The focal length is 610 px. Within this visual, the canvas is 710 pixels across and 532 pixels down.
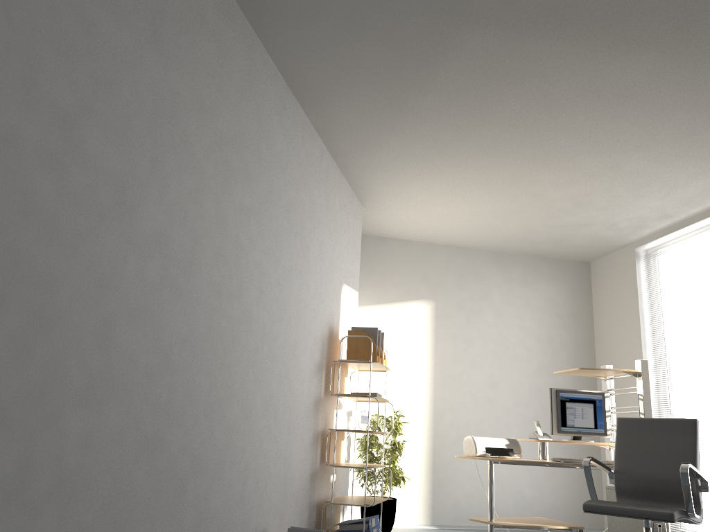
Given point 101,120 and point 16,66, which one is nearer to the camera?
point 16,66

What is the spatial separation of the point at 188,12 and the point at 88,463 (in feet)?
6.30

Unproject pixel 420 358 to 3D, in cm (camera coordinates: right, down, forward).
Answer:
(70, 99, 656)

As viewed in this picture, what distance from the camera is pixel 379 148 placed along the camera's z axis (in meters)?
4.76

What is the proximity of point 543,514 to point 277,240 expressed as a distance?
4558 millimetres

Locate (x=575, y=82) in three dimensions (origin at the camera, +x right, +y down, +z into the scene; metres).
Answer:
(1.35, -1.12, 3.77)

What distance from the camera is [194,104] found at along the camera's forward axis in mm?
2771

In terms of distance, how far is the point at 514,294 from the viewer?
700 cm

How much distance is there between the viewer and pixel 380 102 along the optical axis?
410cm

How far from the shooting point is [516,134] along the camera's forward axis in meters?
4.44

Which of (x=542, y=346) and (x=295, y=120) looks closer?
(x=295, y=120)

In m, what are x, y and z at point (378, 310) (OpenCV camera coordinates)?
(0.26, 0.48, 6.59)

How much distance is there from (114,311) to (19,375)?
47 centimetres

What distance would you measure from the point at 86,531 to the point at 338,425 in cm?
308

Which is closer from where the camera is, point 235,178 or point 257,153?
point 235,178

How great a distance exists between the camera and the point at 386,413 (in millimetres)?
6323

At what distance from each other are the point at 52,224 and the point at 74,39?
24.5 inches

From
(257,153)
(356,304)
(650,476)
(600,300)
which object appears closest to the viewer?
(257,153)

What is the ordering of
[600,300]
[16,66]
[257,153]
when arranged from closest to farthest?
[16,66], [257,153], [600,300]

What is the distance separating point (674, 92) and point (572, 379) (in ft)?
12.8

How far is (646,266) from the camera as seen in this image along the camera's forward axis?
21.3ft

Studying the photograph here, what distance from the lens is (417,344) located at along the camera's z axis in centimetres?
659

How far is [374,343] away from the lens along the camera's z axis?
4753 millimetres
